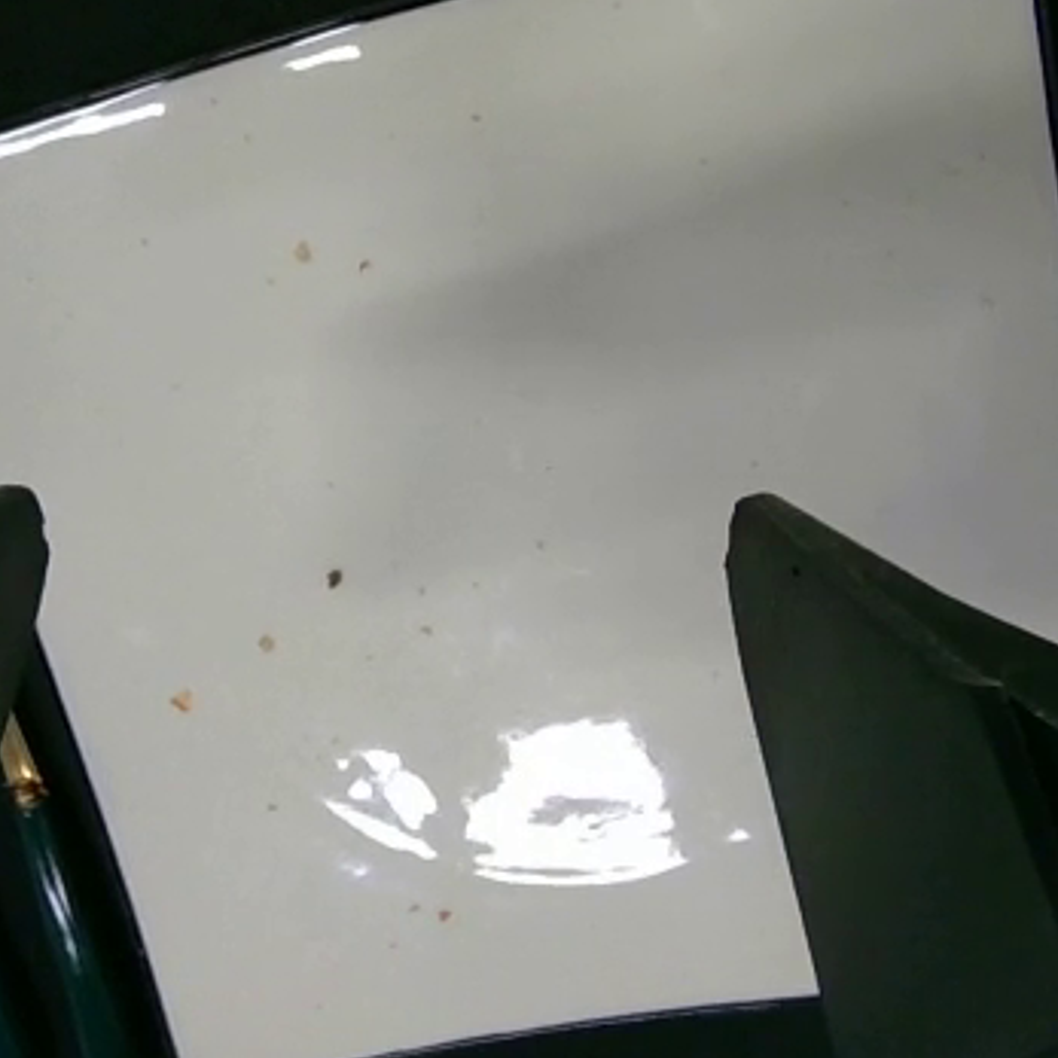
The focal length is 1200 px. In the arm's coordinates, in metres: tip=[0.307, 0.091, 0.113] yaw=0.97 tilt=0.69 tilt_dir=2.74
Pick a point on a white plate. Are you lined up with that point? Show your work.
White plate: at (443, 306)
Spot straight below the gripper: (471, 380)
Error right in the image ≈ -0.006 m
Error up in the image ≈ 0.014 m
Image right, in the arm's axes = (cos(yaw), sin(yaw)) = (cos(0.97), sin(0.97)) = (0.565, 0.825)
Image up, in the arm's axes = (-sin(yaw), cos(yaw)) = (-0.825, 0.565)
Move = error right × image right + error up × image up = -0.006 × (0.565, 0.825) + 0.014 × (-0.825, 0.565) = (-0.015, 0.003) m
New position = tip + move = (0.307, 0.091) + (-0.015, 0.003) = (0.292, 0.094) m
Length of the move = √((-0.015)² + 0.003²) = 0.015 m
Lined up (within 0.02 m)? 0.015 < 0.02, so yes
